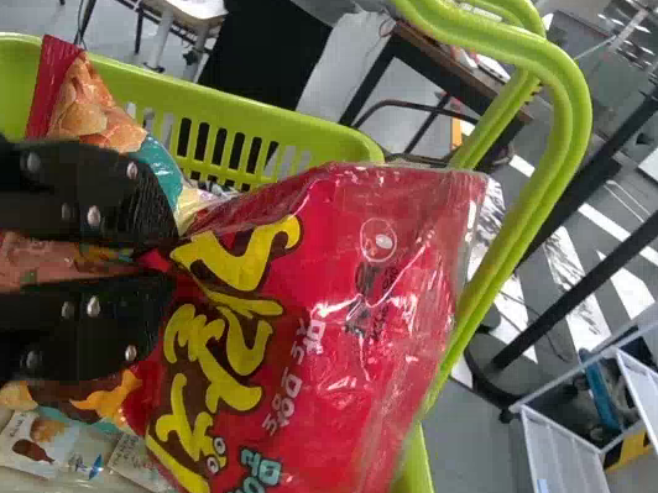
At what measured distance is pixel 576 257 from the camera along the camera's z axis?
3570mm

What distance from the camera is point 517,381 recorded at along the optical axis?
1.91 meters

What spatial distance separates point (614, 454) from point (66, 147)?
2.10 meters

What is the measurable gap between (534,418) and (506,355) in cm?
25.2

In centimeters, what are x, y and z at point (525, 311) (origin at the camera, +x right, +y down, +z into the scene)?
(101.4, 34.0, 248.2)

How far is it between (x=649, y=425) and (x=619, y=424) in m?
0.62

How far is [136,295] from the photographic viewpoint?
0.15 m

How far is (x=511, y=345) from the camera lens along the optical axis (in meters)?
1.85

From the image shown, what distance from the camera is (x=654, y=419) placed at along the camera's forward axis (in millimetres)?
1337

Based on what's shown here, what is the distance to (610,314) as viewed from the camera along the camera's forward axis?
3076mm

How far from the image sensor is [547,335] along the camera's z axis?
7.959 ft

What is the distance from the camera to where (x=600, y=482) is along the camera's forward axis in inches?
64.85

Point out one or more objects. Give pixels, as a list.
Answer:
- red bag (299,336)

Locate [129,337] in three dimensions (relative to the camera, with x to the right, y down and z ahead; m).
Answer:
(-0.062, 0.028, 0.151)
